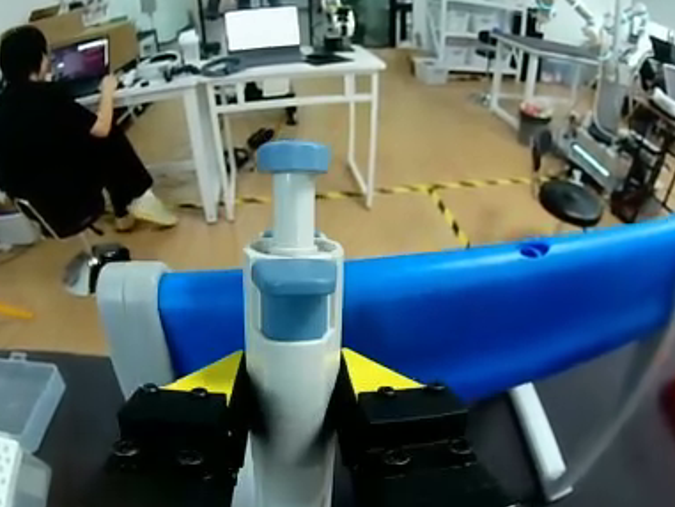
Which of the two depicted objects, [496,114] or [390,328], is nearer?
[390,328]

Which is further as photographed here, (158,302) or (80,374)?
(80,374)

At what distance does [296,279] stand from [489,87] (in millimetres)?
4492

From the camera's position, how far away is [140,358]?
4.21 inches

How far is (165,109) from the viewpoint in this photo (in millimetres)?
3178

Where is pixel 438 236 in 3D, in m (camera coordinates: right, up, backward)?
(0.494, 0.074, -1.795)

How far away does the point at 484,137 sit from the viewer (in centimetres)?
270.9

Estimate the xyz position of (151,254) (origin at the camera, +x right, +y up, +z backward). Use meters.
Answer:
(-0.885, -0.019, -1.651)

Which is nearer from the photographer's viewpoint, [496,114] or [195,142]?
[195,142]

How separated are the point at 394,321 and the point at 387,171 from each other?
221.1 cm

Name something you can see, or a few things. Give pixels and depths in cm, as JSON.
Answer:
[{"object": "pipette", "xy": [291, 319], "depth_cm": 8.2}]

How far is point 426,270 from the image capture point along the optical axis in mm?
123

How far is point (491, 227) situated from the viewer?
184.8 cm

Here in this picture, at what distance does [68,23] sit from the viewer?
2.20 m

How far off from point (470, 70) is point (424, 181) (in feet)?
8.65

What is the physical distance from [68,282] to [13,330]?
379 mm

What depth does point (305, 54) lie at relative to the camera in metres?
1.56

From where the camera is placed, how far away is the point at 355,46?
5.687 ft
